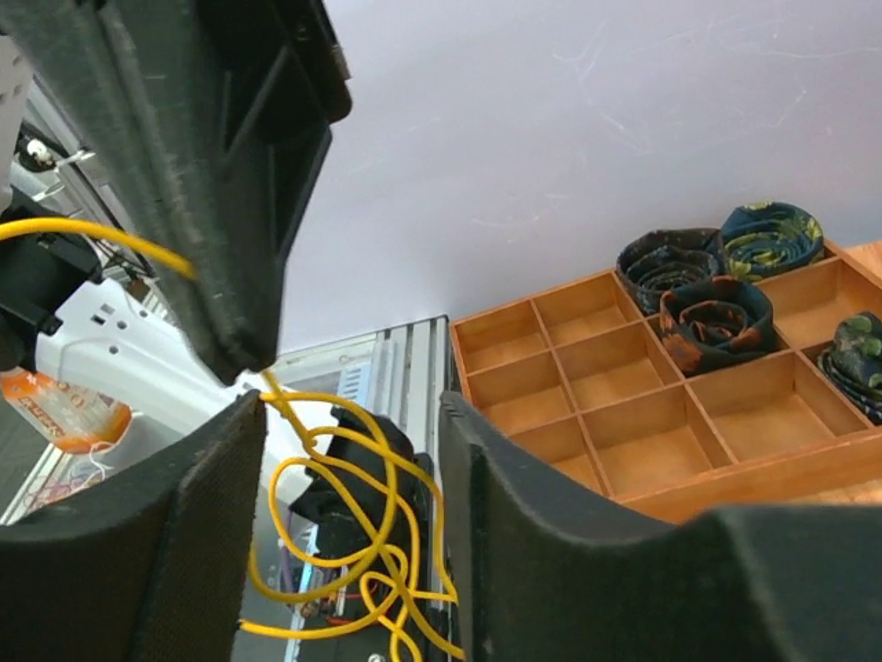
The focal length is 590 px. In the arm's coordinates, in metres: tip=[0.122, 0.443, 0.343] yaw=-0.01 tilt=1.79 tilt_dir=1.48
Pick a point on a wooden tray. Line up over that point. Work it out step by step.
Wooden tray: pixel (746, 433)
Where the gripper would land: (354, 405)
Offset right in the picture ≈ 0.196 m
Offset up in the picture ≈ 0.213 m (measured parallel to the ground, though from here the point appears below the landing spot)
Picture right, in the arm's axes = (cos(yaw), sin(yaw)) = (cos(-0.01), sin(-0.01)) = (1.000, -0.010)
Picture up, in the arm's axes = (-sin(yaw), cos(yaw)) = (0.010, 1.000)
Move = offset right × picture right + offset up × picture up = 0.196 × (1.000, -0.010) + 0.213 × (0.010, 1.000) = (0.198, 0.211) m
Target = tip + move = (0.122, 0.443) + (0.198, 0.211) = (0.320, 0.654) m
Length of the move = √(0.198² + 0.211²) = 0.289 m
Already lined up (within 0.02 m)? 0.289 ≥ 0.02, so no
